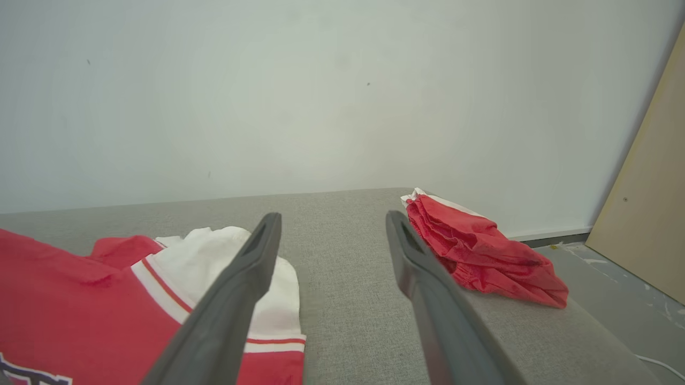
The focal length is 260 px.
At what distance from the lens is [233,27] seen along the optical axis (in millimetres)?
508

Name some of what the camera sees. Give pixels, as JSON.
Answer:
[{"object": "tan board", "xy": [647, 202]}]

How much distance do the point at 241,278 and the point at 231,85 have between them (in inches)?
23.29

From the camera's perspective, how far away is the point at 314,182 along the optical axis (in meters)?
0.669

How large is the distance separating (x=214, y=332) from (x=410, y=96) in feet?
2.188

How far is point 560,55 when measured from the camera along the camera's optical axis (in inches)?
24.96

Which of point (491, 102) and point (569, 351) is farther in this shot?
point (491, 102)

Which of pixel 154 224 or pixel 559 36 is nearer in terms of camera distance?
pixel 154 224

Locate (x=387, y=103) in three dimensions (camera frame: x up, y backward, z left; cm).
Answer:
(26.1, -62.1, -10.5)

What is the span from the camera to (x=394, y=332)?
236 mm

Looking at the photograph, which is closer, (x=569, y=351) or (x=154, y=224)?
(x=569, y=351)

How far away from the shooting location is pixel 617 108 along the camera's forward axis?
0.734 metres

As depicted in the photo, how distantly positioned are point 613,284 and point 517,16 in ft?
2.697

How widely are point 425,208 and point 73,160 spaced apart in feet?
2.406

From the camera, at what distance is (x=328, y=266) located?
30.3cm

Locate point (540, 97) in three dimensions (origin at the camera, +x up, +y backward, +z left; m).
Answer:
(0.306, -0.676, -0.524)

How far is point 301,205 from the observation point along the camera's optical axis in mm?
445

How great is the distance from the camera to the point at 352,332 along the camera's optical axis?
0.234m
